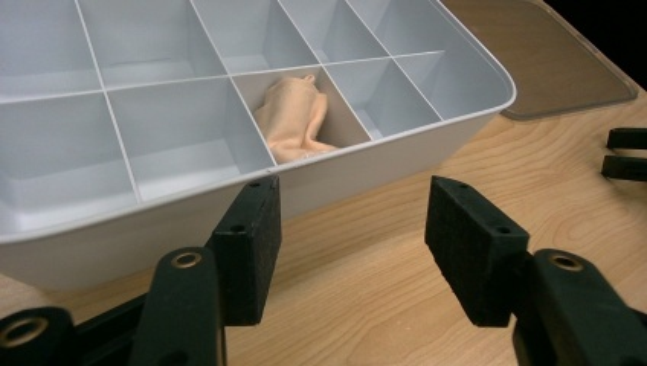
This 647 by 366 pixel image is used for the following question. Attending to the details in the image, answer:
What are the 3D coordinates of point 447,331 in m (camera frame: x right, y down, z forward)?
(0.076, 0.091, 0.203)

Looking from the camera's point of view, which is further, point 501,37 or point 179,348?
point 501,37

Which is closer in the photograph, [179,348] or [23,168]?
[179,348]

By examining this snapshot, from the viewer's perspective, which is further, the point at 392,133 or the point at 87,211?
the point at 392,133

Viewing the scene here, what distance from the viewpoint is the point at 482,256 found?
0.072 meters

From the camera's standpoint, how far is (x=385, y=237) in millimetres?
227

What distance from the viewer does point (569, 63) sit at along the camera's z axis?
470 mm

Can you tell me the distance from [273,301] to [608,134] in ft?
1.455

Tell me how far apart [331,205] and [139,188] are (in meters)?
0.119

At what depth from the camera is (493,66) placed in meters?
0.241

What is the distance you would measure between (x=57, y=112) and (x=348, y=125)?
0.149 metres

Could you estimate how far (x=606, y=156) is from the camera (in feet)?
1.116

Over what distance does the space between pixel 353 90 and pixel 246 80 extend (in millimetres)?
93

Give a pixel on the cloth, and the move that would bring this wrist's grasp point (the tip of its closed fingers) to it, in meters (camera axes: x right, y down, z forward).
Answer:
(295,121), offset (-0.026, -0.043, 0.077)

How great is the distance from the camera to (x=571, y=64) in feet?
1.543

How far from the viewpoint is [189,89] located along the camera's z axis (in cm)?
17.9

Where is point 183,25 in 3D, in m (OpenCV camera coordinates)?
(-0.098, -0.110, 0.229)

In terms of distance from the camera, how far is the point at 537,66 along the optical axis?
17.09 inches
